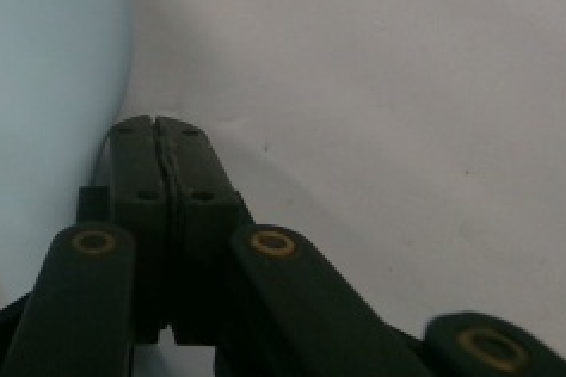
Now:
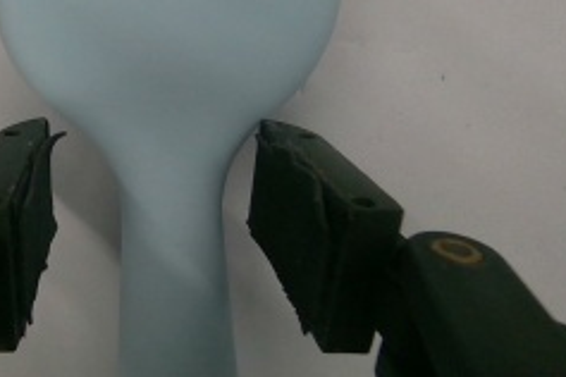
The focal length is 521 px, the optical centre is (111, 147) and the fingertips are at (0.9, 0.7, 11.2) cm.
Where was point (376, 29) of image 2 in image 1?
[196, 96]
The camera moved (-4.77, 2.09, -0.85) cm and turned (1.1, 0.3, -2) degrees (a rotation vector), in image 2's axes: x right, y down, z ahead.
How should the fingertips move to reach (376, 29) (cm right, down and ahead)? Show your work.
Same point in image 1: (196, 96)
Lens distortion: small
With the camera's turn undone = (196, 96) rotated by (-1.1, -0.3, 2) degrees = (195, 109)
Shift in x = 195 - 376 = -181 px
Pixels from centre = 195 - 111 = 84 px
Depth = (focal length * move right - pixels from centre * move ahead) / shift = (521 * (-4.77) - 84 * (-0.85)) / (-181) = (-2485.17 - (-71.4)) / (-181) = -2413.77 / (-181) = 13.3 cm
Right of the camera = (x - centre x) * depth / focal length = (376 - 111) * 13.3 / 521 = 6.8 cm
Down from the camera = (y - centre y) * depth / focal length = (29 - 147) * 13.3 / 521 = -3.0 cm
Offset = (right, down, depth) - fingertips = (6.8, -3.0, 13.3) - (0.9, 0.7, 11.2) = (5.9, -3.7, 2.1) cm
Between the fingers? no
